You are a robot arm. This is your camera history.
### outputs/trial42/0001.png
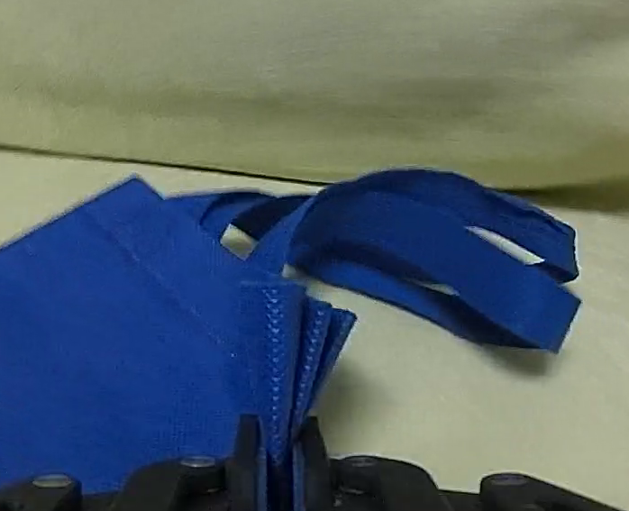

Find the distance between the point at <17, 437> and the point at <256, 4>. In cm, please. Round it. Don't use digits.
nineteen centimetres

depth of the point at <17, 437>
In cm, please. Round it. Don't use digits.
fourteen centimetres

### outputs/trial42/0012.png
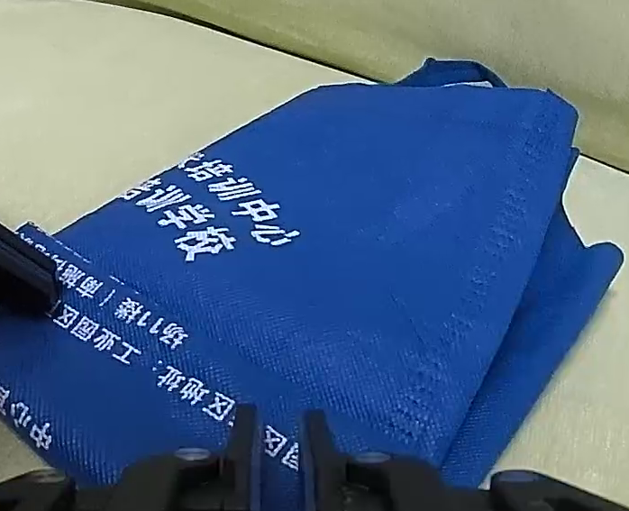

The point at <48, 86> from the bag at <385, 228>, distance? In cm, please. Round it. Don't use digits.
thirty centimetres

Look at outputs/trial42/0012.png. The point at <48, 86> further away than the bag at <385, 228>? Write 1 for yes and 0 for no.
1

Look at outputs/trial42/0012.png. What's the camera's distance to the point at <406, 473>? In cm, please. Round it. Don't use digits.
nine centimetres

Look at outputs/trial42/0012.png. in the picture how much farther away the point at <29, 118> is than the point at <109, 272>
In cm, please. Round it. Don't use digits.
seventeen centimetres

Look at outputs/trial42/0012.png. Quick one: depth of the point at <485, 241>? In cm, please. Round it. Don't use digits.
twenty-three centimetres

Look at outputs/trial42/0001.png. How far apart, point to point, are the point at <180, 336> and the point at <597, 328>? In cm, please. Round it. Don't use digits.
seventeen centimetres

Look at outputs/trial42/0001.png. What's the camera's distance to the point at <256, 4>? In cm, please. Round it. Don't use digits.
twenty-six centimetres

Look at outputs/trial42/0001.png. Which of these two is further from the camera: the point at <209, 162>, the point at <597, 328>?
the point at <209, 162>

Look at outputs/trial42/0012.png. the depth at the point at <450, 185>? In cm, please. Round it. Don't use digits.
twenty-four centimetres

